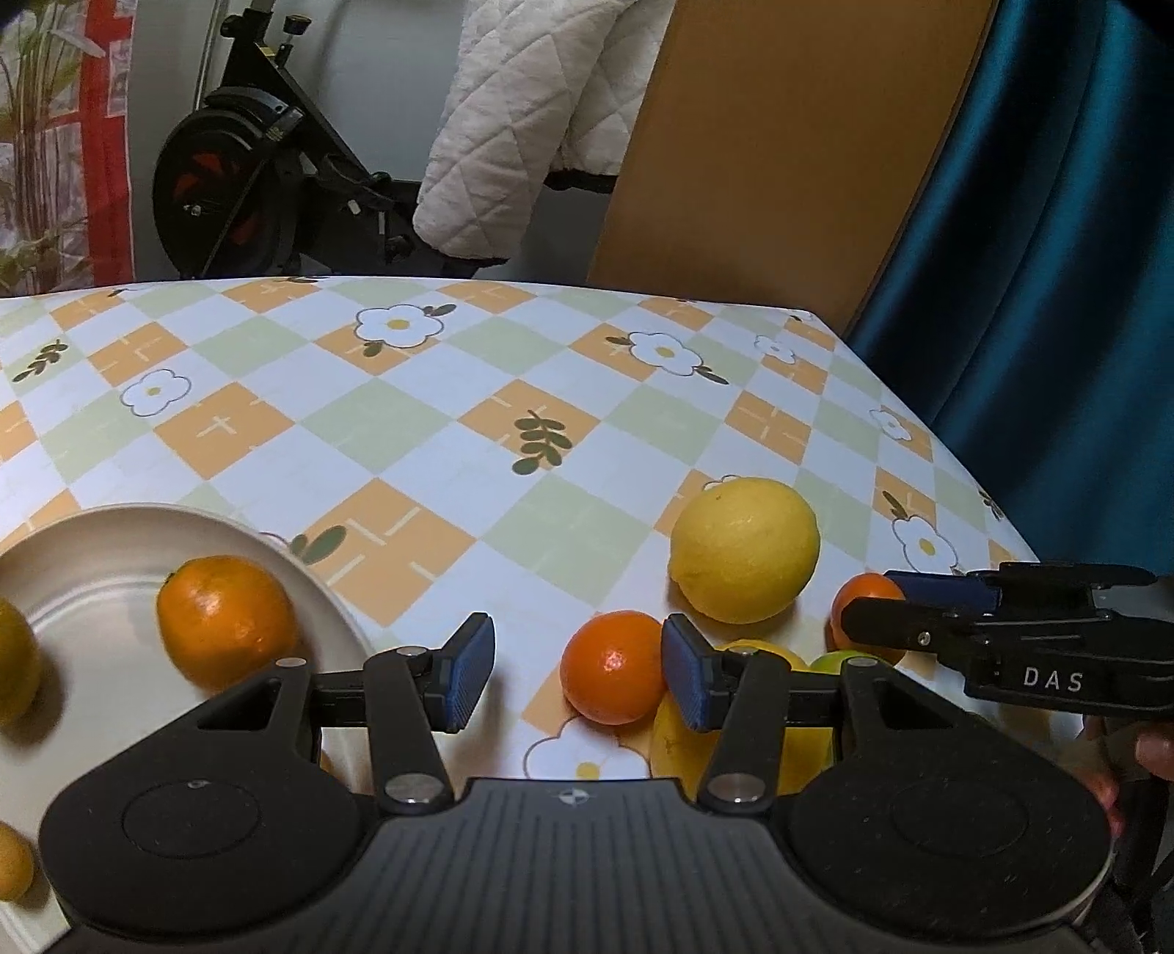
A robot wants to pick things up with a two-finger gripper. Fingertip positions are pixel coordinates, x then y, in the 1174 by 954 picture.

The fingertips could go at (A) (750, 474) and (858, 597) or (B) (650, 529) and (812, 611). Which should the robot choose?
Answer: B

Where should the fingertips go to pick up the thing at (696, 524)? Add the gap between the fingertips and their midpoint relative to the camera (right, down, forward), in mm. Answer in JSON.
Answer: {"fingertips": [[676, 497], [793, 644]], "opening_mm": 80, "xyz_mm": [63, 27, 212]}

